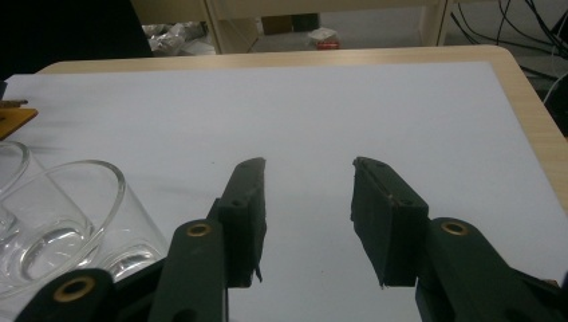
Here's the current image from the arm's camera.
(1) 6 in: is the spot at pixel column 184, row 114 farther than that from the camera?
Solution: yes
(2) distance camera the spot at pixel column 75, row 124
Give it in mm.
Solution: approx. 356 mm
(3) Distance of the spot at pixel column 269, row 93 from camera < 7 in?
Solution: no
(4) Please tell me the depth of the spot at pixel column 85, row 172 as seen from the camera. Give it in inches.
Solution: approx. 6 in
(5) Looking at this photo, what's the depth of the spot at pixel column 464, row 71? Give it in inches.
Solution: approx. 12 in
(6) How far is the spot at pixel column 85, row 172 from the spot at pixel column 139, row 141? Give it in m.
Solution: approx. 0.16 m
